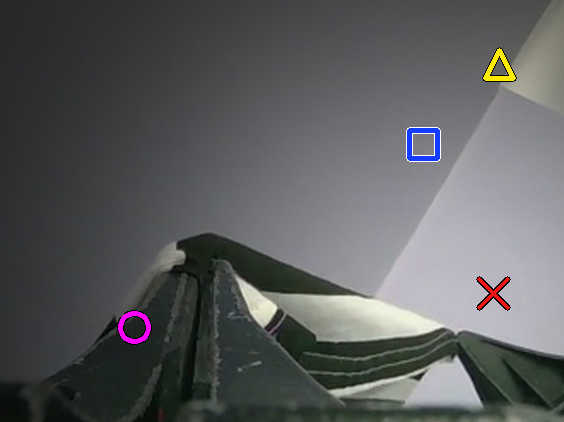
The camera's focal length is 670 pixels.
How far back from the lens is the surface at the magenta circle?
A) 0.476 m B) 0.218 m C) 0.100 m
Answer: C) 0.100 m
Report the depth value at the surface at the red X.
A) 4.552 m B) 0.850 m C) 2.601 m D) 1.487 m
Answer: B) 0.850 m
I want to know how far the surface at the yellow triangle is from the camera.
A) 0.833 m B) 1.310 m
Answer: A) 0.833 m
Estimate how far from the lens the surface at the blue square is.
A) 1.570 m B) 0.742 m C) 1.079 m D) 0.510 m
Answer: B) 0.742 m
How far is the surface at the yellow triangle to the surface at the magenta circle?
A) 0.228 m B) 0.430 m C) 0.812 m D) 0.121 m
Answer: C) 0.812 m
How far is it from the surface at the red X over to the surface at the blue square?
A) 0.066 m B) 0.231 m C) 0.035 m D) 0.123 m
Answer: B) 0.231 m
